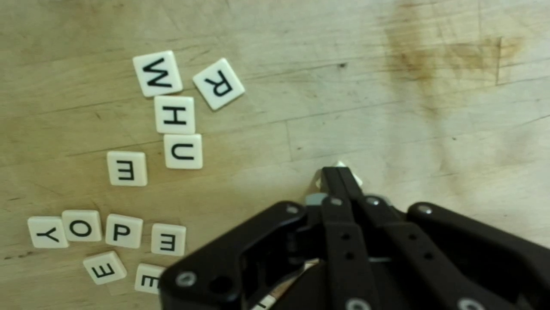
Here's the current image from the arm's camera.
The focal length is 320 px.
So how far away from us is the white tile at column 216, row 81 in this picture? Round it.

Its depth is about 0.15 m.

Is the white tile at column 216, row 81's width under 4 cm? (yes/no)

yes

